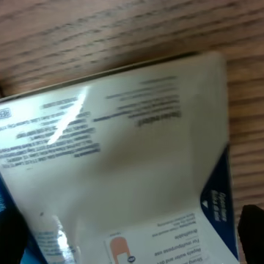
What depth would a depth sensor at the camera report for the white box at (111,147)? No need to be exact. Reply in plain English.
The white box at (111,147) appears at a camera distance of 8 centimeters.

From where this photo was taken, how far away is the spot at (98,188)? No need to be exact. Reply in plain English.
The distance from the camera to the spot at (98,188) is 8 centimeters.

In this picture, how far from the camera is the spot at (97,253)? No need to be exact. Reply in plain English.
The spot at (97,253) has a depth from the camera of 9 centimeters.

Roughly how far is the spot at (98,188) from the spot at (97,253) in the actual scene? No need to be exact. Reply in plain English.
Measured in 3D, the distance from the spot at (98,188) to the spot at (97,253) is 3 centimeters.

Between the spot at (238,35) and the spot at (114,149), how far is it? No need to be exact. Reply in plain English.
In the real scene, the spot at (114,149) and the spot at (238,35) are separated by 7 centimeters, point to point.

closest to cam between the spot at (190,38) and the spot at (114,149)? Reply in plain English.
Between the spot at (190,38) and the spot at (114,149), the lens is nearest to the spot at (114,149).

Find out if the spot at (238,35) is farther than 20 centimeters from the camera
no

